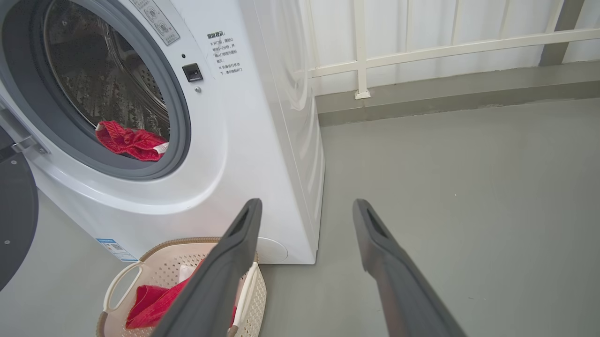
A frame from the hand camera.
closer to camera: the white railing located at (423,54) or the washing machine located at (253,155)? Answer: the washing machine
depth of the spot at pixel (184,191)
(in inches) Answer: 17.7 inches
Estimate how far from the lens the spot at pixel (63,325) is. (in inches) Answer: 21.8 inches
